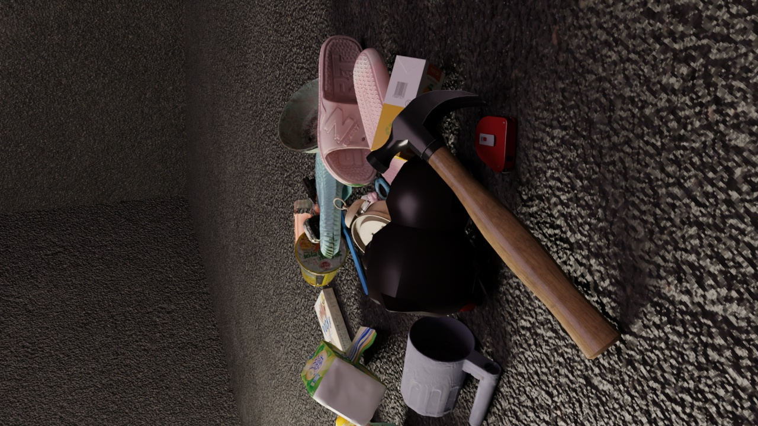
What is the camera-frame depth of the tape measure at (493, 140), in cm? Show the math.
Edge pixels: (496, 116), (496, 172)
Real size across the line of sight ≈ 6.0 cm
Size in pixels = 172 − 116 = 56 px
Focal length ≈ 540 px
Distance from the camera = focal length × real size ÷ size in pixels = 540 × 6.0 ÷ 56 = 57.9 cm
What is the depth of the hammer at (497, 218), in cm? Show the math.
Edge pixels: (391, 133), (619, 336)
Real size across the line of sight ≈ 30.0 cm
Size in pixels = √((619 − 391)² + (336 − 133)²) = 305 px
Distance from the camera = focal length × real size ÷ size in pixels = 540 × 30.0 ÷ 305 = 53.1 cm
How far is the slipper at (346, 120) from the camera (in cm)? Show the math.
Edge pixels: (335, 35), (351, 186)
Real size across the line of sight ≈ 23.3 cm
Size in pixels = √((351 − 335)² + (186 − 35)²) = 152 px
Distance from the camera = focal length × real size ÷ size in pixels = 540 × 23.3 ÷ 152 = 82.8 cm
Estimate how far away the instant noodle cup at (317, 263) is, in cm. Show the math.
Edge pixels: (305, 234), (305, 281)
Real size across the line of sight ≈ 9.3 cm
Size in pixels = 281 − 234 = 47 px
Distance from the camera = focal length × real size ÷ size in pixels = 540 × 9.3 ÷ 47 = 106.9 cm
